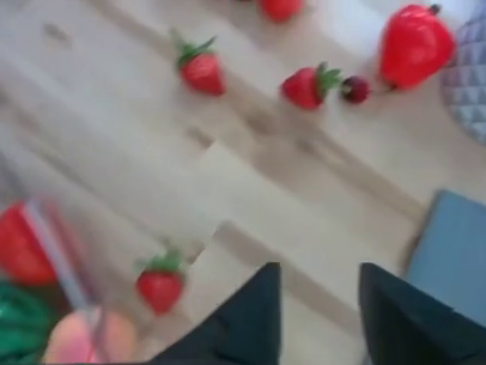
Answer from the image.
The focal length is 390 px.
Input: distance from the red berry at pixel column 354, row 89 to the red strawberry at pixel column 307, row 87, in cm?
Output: Approximately 4.4 centimetres.
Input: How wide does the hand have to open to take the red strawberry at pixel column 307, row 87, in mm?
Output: 37 millimetres, roughly.
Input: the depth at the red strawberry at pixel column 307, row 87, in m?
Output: I'd estimate 0.299 metres.
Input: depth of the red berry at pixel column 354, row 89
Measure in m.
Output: Roughly 0.317 metres from the viewpoint.
